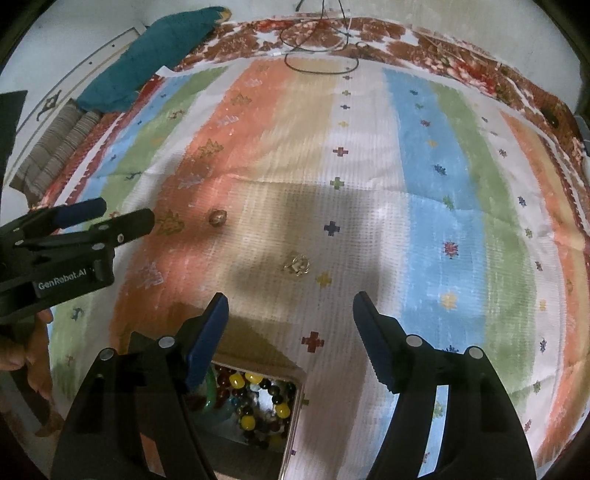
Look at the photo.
Input: Work out how far the spot at (326, 92) is from the camera's viewpoint. Answer in a sentence.
Output: I'd estimate 33.9 cm.
Input: Need depth of the spot at (446, 137) from the camera. Tell me briefly.
Output: Looks like 27.8 cm.
Input: Distance from camera to the spot at (358, 167): does it exceed 20 cm? True or false?
Output: True
Input: From the spot at (358, 167), how far is the spot at (104, 198)? Answer in a sentence.
Output: It's about 41.4 cm.
Input: From where this photo was taken, how far away is the spot at (370, 172)? Tell me briefly.
Output: Roughly 25.3 cm from the viewpoint.
Input: Give me the depth of the spot at (287, 405). Tell me briefly.
Output: About 15.0 cm.
Input: Are the camera and the spot at (104, 198) less than 10 cm apart? True or false?
Output: False
Input: How far into the scene is the spot at (112, 250), counting from the camera? Tell me briefly.
Output: Approximately 8.2 cm.
